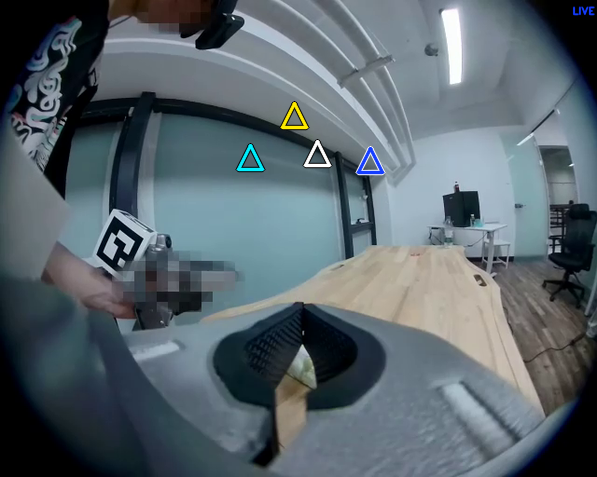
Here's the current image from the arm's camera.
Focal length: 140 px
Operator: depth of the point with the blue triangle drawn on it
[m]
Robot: 1.667
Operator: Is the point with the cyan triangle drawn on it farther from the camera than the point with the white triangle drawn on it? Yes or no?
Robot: no
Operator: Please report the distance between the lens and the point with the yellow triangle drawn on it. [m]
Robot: 0.837
